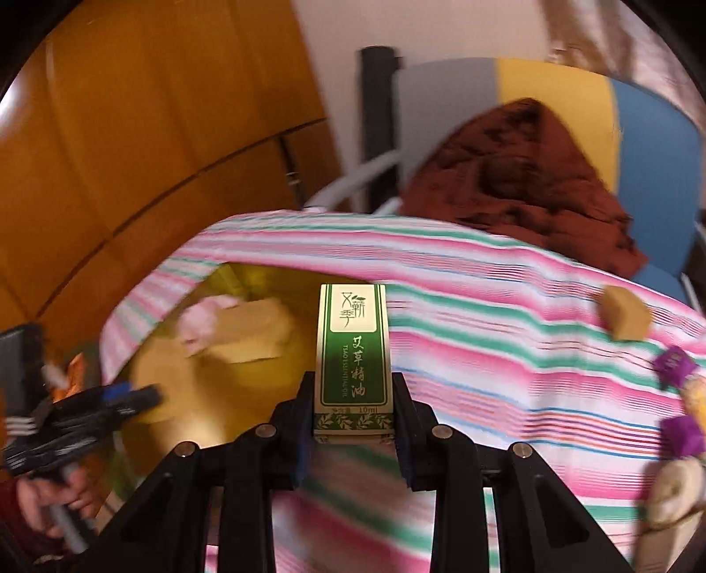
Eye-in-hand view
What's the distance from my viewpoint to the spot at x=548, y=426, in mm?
Roughly 161 mm.

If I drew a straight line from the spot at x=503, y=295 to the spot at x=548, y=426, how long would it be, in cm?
Roughly 16 cm.

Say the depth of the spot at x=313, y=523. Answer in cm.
Roughly 15 cm.

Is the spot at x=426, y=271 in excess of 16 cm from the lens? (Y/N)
Y.

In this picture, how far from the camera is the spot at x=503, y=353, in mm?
Roughly 222 mm.

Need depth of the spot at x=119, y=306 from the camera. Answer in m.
Roughly 0.55 m.

